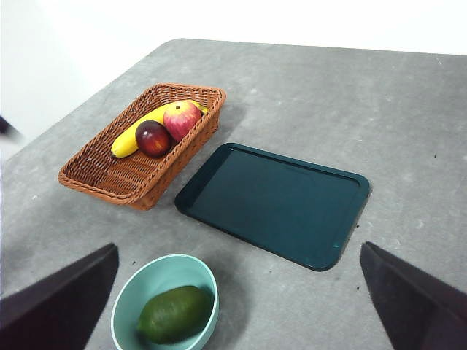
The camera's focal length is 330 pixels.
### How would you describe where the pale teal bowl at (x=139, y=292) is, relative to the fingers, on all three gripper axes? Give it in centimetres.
left by 11.9; down by 20.0; forward by 21.0

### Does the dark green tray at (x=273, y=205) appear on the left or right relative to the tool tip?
right

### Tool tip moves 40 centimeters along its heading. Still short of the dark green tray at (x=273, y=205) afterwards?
no

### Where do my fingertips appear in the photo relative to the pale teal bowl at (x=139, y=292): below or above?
above

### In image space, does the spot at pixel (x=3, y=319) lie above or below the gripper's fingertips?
below

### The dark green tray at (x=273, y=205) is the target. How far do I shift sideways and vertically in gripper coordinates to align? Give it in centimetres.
right by 5.1; down by 14.8

